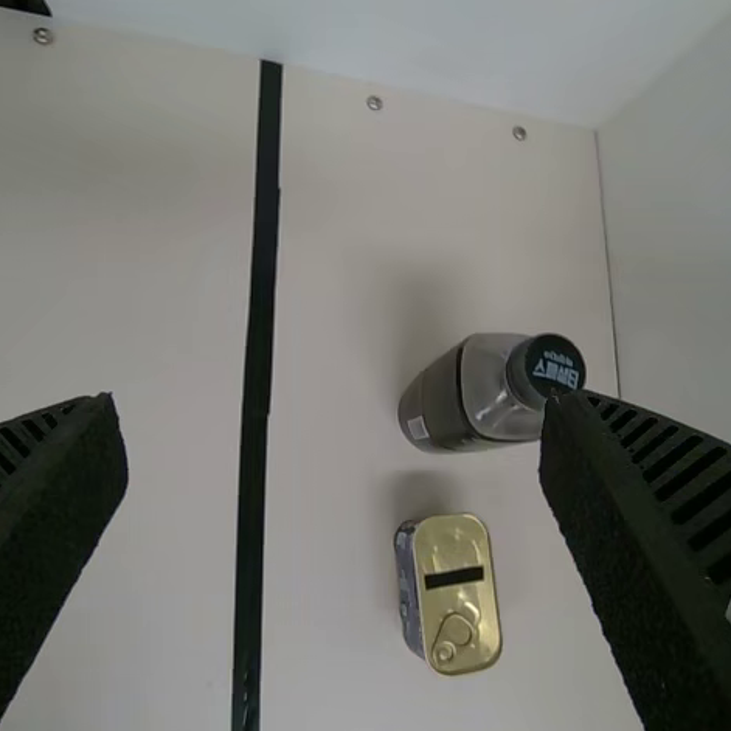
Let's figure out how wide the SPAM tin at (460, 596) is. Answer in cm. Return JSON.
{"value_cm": 6.5}
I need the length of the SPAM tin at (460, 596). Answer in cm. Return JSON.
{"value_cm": 10.0}
